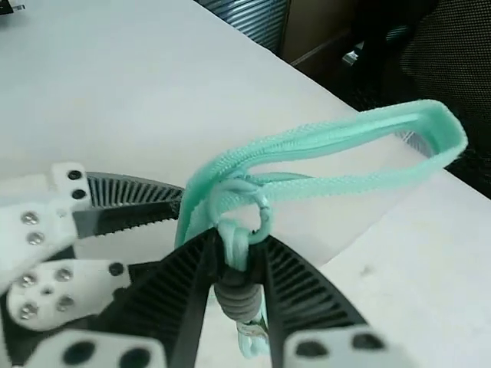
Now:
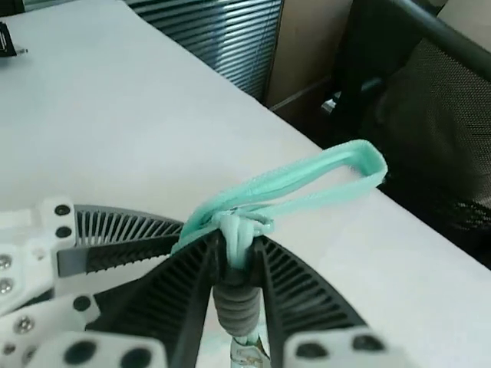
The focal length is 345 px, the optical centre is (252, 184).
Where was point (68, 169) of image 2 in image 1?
[76, 133]
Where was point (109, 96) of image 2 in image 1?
[114, 54]
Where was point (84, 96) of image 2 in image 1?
[87, 55]
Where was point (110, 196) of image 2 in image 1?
[122, 161]
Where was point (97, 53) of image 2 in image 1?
[99, 7]
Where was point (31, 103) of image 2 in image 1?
[33, 64]
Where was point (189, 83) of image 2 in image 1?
[199, 37]
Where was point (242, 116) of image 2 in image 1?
[257, 70]
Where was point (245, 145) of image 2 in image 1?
[261, 102]
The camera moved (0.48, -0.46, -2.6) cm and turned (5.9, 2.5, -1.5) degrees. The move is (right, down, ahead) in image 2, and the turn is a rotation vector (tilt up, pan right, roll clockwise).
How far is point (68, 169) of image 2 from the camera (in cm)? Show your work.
Match in image 1: (76, 133)
Lens distortion: small
Without the rotation = (76, 133) rotated by (-5.9, -2.5, 1.5) degrees = (60, 163)
Shift in x = 60 - 68 = -8 px, too small to triangulate
Estimated depth ≈ 38.3 cm
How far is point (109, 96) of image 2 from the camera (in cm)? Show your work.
Match in image 1: (114, 54)
Lens distortion: small
Without the rotation = (114, 54) rotated by (-5.9, -2.5, 1.5) degrees = (104, 88)
Shift in y = 88 - 96 = -8 px, too small to triangulate
Estimated depth ≈ 46.4 cm
